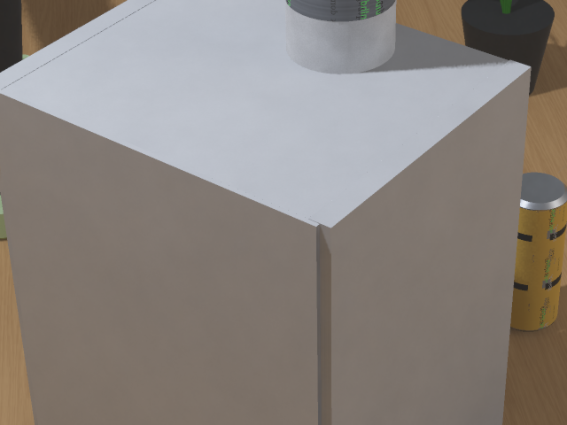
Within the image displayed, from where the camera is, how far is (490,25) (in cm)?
162.7

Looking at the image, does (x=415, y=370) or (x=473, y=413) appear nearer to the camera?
(x=415, y=370)

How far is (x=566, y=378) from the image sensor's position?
1310 millimetres

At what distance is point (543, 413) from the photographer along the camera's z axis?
1.276 metres

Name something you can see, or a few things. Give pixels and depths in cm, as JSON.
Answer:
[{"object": "can", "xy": [539, 251], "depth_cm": 130.6}]

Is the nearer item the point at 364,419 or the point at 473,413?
the point at 364,419

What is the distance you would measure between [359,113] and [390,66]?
0.212 feet

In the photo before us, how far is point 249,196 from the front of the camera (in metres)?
0.959

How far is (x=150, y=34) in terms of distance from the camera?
3.695 ft

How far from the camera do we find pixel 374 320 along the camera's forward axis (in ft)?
3.337

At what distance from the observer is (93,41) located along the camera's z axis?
1.120 m

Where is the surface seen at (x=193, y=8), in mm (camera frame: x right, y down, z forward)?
(-65, -149, 1158)

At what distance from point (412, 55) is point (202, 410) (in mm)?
284

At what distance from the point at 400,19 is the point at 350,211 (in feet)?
2.995

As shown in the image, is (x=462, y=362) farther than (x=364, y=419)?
Yes

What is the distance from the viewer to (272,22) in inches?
44.79

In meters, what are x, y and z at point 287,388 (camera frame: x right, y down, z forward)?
(0.003, 0.113, 1.023)

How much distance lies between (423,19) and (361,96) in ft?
2.591
